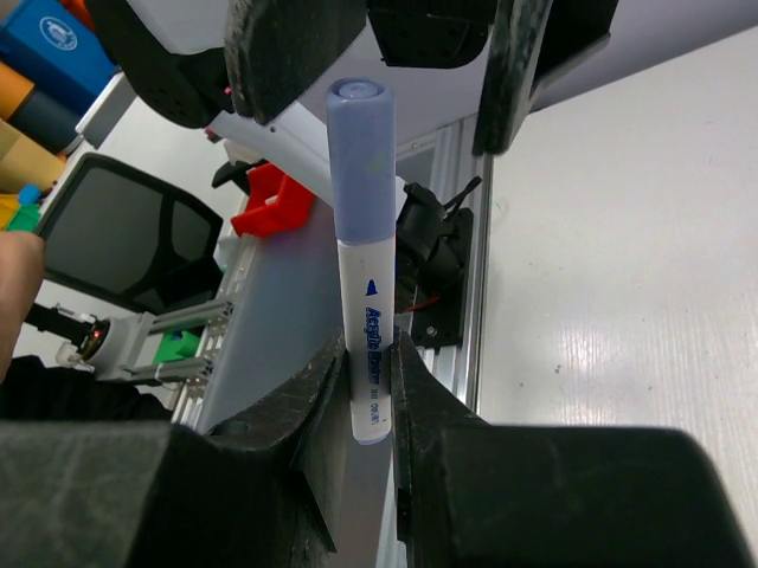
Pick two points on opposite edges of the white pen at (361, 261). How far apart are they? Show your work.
Physical span ≈ 1.2 cm
Edges: (339, 261), (395, 261)
Span in the image = 395 − 339 = 56 px
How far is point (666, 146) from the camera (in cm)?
51.9
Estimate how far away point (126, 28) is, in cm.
32.0
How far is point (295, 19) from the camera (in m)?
0.08
